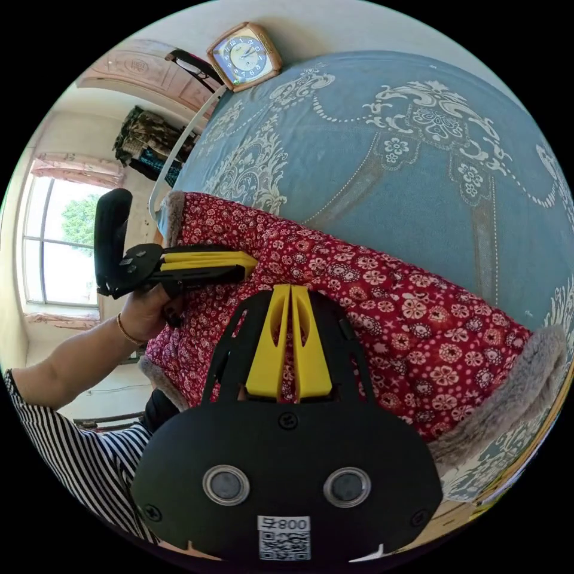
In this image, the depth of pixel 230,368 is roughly 65 mm.
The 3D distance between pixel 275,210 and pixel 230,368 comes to 225 mm.
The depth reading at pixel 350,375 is 64 mm.
